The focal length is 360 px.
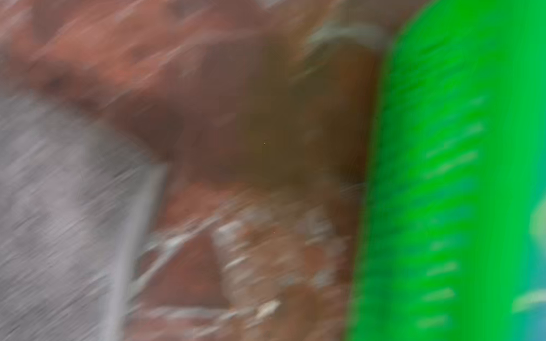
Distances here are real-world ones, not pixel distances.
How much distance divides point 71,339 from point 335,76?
162 millimetres

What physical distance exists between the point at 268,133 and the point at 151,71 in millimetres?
58

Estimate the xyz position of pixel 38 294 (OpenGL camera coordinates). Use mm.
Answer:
(-101, -51, -137)

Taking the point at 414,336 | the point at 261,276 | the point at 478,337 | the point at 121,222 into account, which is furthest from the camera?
the point at 261,276

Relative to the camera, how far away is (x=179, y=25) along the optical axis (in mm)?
155

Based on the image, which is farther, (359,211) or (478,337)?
(359,211)

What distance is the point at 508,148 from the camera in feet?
0.310

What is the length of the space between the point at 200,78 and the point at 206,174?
0.040 meters

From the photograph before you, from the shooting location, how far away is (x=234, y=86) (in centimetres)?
16.4

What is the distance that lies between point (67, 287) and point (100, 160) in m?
0.055

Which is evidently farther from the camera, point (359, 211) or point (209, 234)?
point (359, 211)

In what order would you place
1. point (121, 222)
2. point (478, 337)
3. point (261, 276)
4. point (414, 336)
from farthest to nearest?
point (261, 276), point (121, 222), point (414, 336), point (478, 337)

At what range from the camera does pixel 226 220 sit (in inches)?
6.53

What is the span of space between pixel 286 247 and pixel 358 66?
84 mm

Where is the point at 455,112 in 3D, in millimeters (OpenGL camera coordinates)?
(49, 15, -123)

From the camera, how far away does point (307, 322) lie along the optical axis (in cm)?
18.1

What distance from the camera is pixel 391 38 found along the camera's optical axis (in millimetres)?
188

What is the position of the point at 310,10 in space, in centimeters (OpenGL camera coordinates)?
(1.4, 6.6, -17.5)

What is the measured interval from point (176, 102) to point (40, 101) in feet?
0.191

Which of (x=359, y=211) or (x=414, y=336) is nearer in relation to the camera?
(x=414, y=336)

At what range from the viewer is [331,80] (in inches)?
7.07

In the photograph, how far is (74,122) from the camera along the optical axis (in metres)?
0.141

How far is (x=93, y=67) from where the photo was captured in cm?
14.3
